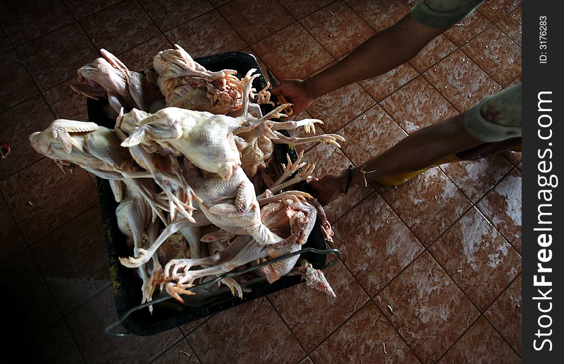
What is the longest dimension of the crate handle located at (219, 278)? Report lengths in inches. 20 inches
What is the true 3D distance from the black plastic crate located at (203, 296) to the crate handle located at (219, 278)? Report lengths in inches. 7 inches
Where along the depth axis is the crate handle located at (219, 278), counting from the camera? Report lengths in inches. 38 inches
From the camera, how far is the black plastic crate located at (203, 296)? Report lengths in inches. 44 inches
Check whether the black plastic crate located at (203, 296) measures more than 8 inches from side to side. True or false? true
